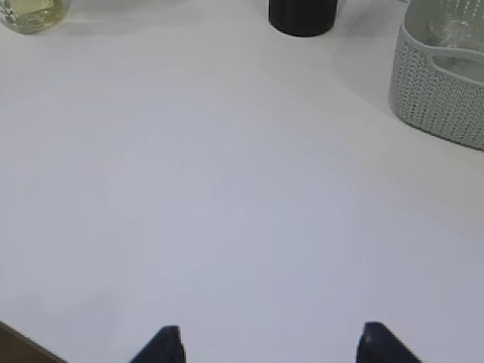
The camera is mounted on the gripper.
how far do I still have to push forward to be even with the basket at (482, 91)
I need it in mm. Reply in plain English.

The basket at (482, 91): 335 millimeters.

Across and up/down, how far is the basket at (482, 91) from where the TCP is pointing, in mm? Reply in plain English.

Jog 184 millimeters to the right and 1 millimeter up.

